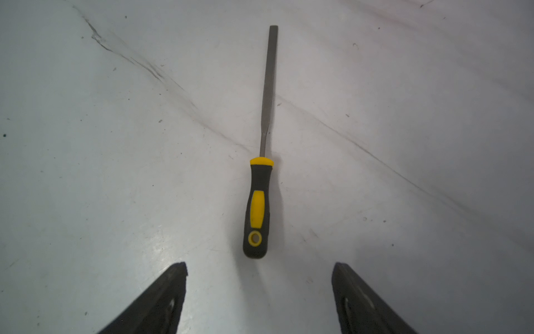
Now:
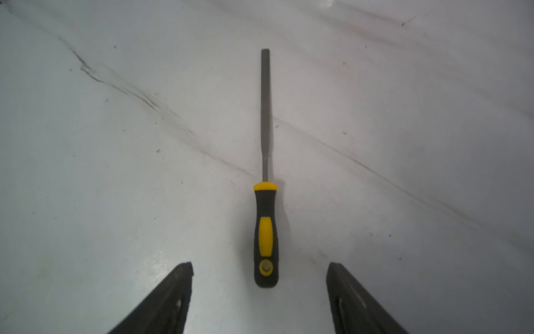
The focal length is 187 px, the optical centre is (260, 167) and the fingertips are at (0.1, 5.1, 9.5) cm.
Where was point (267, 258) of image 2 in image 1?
[257, 229]
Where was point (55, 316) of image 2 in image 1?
[54, 268]
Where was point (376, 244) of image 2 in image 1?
[370, 229]
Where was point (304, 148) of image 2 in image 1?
[305, 128]
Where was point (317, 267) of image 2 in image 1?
[307, 245]
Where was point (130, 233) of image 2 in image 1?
[128, 197]
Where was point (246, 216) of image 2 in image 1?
[240, 190]
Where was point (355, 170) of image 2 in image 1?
[355, 153]
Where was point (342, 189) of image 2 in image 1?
[339, 172]
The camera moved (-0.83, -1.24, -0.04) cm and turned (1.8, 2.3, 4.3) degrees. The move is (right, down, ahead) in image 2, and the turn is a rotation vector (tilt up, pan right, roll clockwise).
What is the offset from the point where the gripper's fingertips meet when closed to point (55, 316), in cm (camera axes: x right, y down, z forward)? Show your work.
In image 1: (54, 268)
Lens distortion: small, but non-square pixels can throw off triangulation
Estimated depth ≈ 13.1 cm
Right of the camera ≈ -14.5 cm
Down from the camera ≈ 9.8 cm
From the fingertips = (right, down, depth) - fingertips = (-14.5, 9.8, 13.1) - (0.1, 5.1, 9.5) = (-14.6, 4.7, 3.6) cm
Between the fingers? no
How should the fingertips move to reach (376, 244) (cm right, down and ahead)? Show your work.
In image 1: (370, 229)
Lens distortion: small
Without the rotation = (370, 229) rotated by (-1.8, -2.3, -4.3) degrees = (366, 226)
Disparity in y = 226 - 244 = -18 px
Pixels from centre = 226 - 167 = 59 px
Depth = (focal length × move down - pixels from centre × move ahead) / disparity = (187 × (-1.24) - 59 × (-0.04)) / (-18) = (-231.88 - (-2.36)) / (-18) = -229.52 / (-18) = 12.8 cm
Right of the camera ≈ 8.0 cm
Down from the camera ≈ 5.0 cm
From the fingertips = (right, down, depth) - fingertips = (8.0, 5.0, 12.8) - (0.1, 5.1, 9.5) = (7.9, -0.1, 3.3) cm
Between the fingers? no
